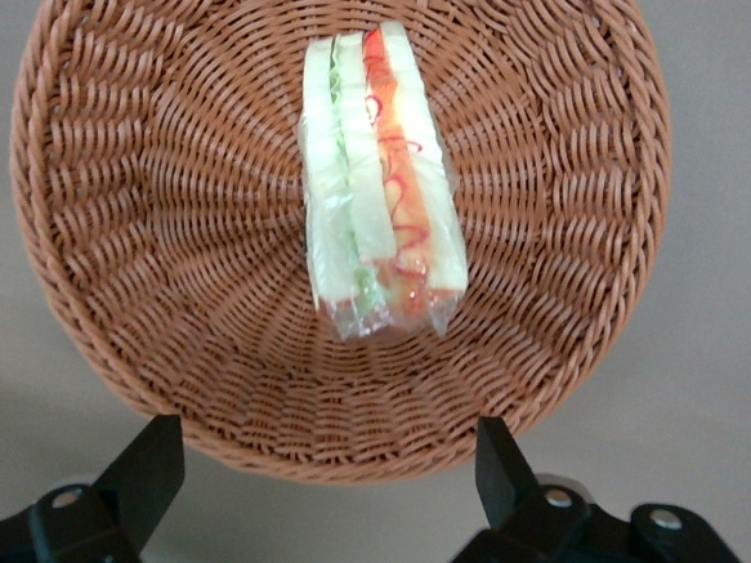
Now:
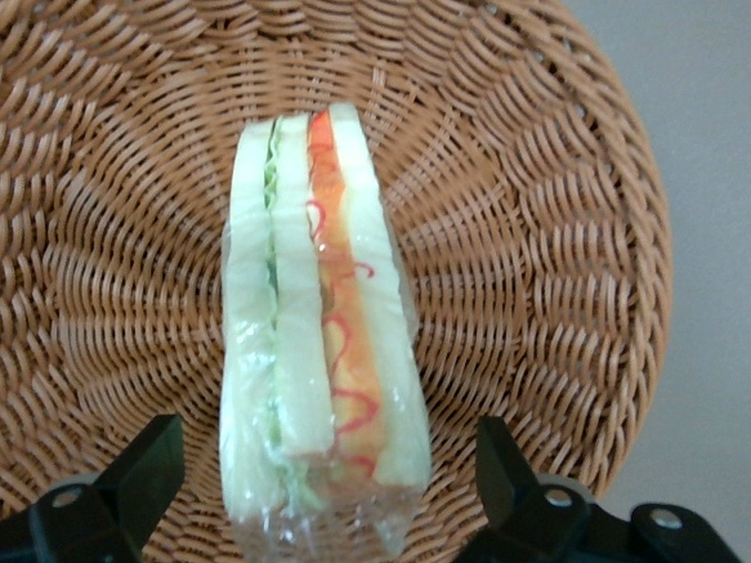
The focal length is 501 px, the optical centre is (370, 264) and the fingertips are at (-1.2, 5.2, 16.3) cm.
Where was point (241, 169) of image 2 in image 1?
[310, 74]
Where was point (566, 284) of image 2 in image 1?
[580, 180]
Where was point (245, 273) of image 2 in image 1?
[321, 147]
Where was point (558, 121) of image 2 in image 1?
[577, 32]
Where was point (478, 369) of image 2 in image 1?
[503, 257]
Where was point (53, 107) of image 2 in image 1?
[151, 28]
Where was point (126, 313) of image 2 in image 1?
[210, 205]
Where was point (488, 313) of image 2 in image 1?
[513, 208]
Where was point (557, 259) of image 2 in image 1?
[573, 159]
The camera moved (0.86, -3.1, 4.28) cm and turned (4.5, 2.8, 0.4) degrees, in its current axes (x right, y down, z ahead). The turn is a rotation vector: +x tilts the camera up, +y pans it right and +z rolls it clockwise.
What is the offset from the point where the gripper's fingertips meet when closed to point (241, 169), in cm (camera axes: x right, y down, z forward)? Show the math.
Match in image 1: (310, 74)
Lens distortion: small
With the camera's turn undone = (310, 74) rotated by (-4.5, -2.8, -0.4) degrees = (286, 117)
Shift in y = 117 - 169 = -52 px
Pixels from centre = 117 - 264 = -147 px
Depth = (focal length * move down - pixels from centre * move ahead) / shift = (501 * (-3.1) - (-147) * 4.28) / (-52) = (-1553.1 - (-629.16)) / (-52) = -923.94 / (-52) = 17.8 cm
Right of the camera = (x - centre x) * depth / focal length = (241 - 370) * 17.8 / 501 = -4.6 cm
Down from the camera = (y - centre y) * depth / focal length = (169 - 264) * 17.8 / 501 = -3.4 cm
Offset = (right, down, depth) - fingertips = (-4.6, -3.4, 17.8) - (-1.2, 5.2, 16.3) = (-3.4, -8.6, 1.5) cm
Between the fingers? no
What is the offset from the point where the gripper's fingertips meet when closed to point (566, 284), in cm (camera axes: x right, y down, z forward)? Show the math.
Match in image 1: (580, 180)
Lens distortion: small
With the camera's turn undone = (580, 180) rotated by (-4.5, -2.8, -0.4) degrees = (549, 220)
Shift in y = 220 - 284 = -64 px
Pixels from centre = 220 - 264 = -44 px
Depth = (focal length * move down - pixels from centre * move ahead) / shift = (501 * (-3.1) - (-44) * 4.28) / (-64) = (-1553.1 - (-188.32)) / (-64) = -1364.78 / (-64) = 21.3 cm
Right of the camera = (x - centre x) * depth / focal length = (566 - 370) * 21.3 / 501 = 8.3 cm
Down from the camera = (y - centre y) * depth / focal length = (284 - 264) * 21.3 / 501 = 0.9 cm
Offset = (right, down, depth) - fingertips = (8.3, 0.9, 21.3) - (-1.2, 5.2, 16.3) = (9.5, -4.3, 5.0) cm
Between the fingers? no
